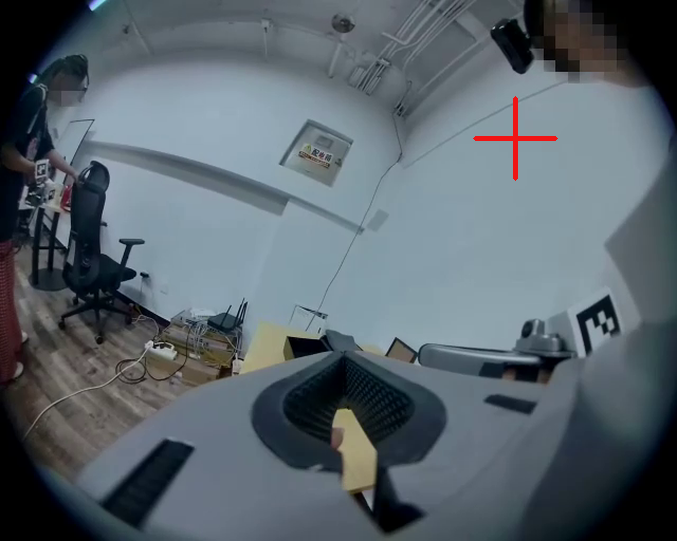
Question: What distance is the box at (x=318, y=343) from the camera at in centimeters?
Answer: ~51cm

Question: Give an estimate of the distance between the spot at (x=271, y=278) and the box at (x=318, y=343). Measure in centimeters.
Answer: ~82cm

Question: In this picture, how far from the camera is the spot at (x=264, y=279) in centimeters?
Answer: ~115cm

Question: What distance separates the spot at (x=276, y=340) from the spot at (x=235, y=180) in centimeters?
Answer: ~133cm

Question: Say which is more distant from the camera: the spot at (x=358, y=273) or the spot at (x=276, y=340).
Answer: the spot at (x=358, y=273)

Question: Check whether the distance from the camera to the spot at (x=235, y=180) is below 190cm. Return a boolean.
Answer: true

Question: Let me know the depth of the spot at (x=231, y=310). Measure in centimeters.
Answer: ~115cm

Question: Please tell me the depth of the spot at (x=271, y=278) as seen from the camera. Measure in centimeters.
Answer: ~117cm

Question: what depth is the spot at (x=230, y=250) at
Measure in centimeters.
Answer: ~113cm

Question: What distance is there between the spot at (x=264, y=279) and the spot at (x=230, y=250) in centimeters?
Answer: ~38cm

